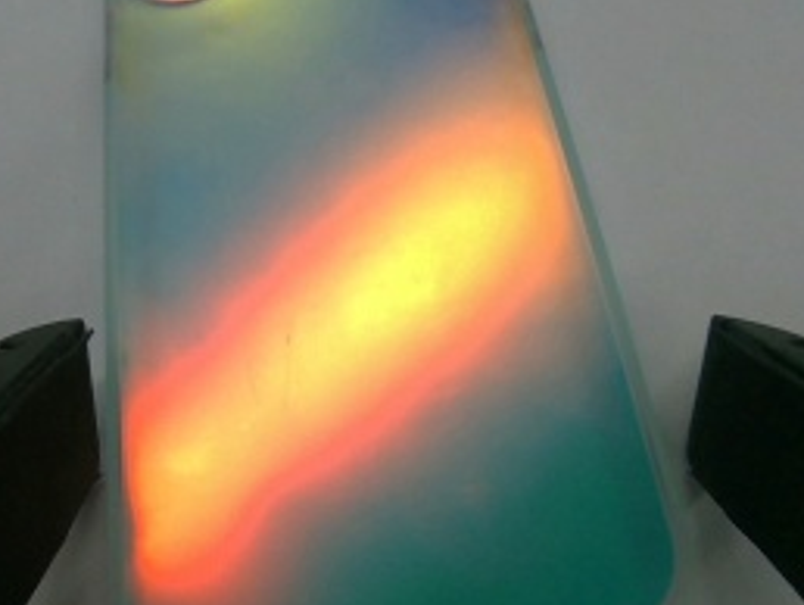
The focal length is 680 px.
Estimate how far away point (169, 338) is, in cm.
9.4
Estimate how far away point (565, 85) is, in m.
0.121
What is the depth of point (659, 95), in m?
0.120
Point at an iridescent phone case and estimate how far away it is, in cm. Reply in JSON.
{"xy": [387, 503], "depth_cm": 8.6}
